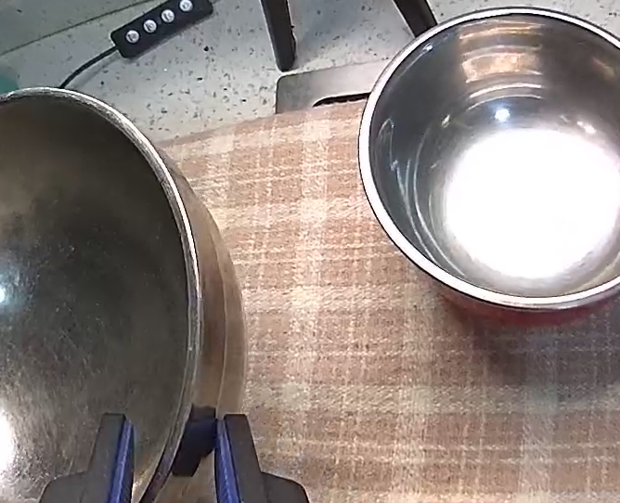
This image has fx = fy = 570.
- What's the z-distance of the spot at pixel x=321, y=189 from the camera? Give it in mm. Digits only.
= 248
- Distance from the spot at pixel x=395, y=272 to the spot at pixel x=321, y=189? Give it in mm. Digits only.
= 51
- Figure out the depth difference between the spot at pixel x=395, y=272 and the closer spot at pixel x=556, y=425
Give it in mm. Digits only.
= 39
- What is the depth value of the spot at pixel x=222, y=76? Give it in mm. Digits only.
= 330
- Compute the norm of the vector from the spot at pixel x=291, y=430 to the spot at pixel x=222, y=76. Give it in mm. Digits only.
= 213
- How far is the spot at pixel x=291, y=430 from me, looking through this camera? Give it in mm. Digits only.
= 213
- I want the one farther from the camera, the spot at pixel x=531, y=20 or the spot at pixel x=196, y=127.
= spot at pixel x=196, y=127
